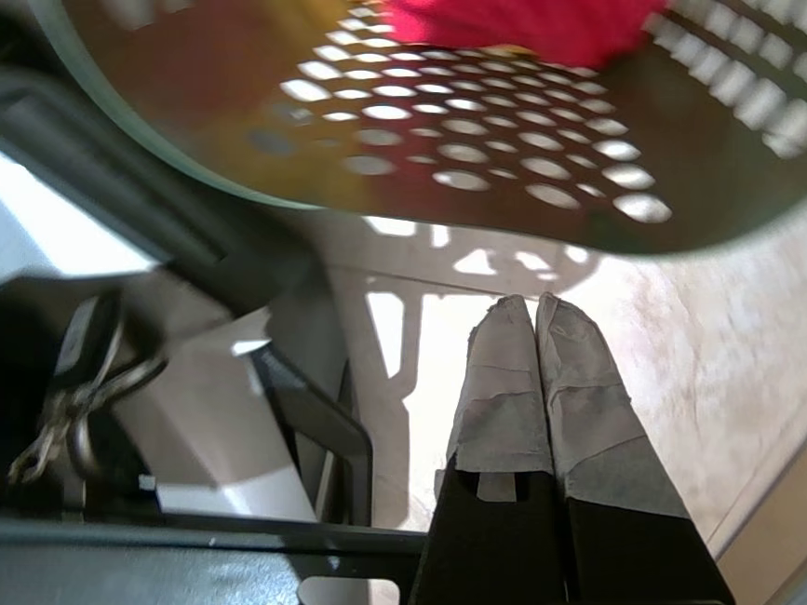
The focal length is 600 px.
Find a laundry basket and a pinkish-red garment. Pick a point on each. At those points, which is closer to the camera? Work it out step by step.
Laundry basket: at (649, 156), depth ≈ 29.8 cm
Pinkish-red garment: at (578, 31), depth ≈ 37.0 cm
Depths: 29.8 < 37.0
Closer to the camera: laundry basket
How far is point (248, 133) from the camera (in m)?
0.241
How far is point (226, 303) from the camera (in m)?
0.340
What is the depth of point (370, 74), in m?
0.327
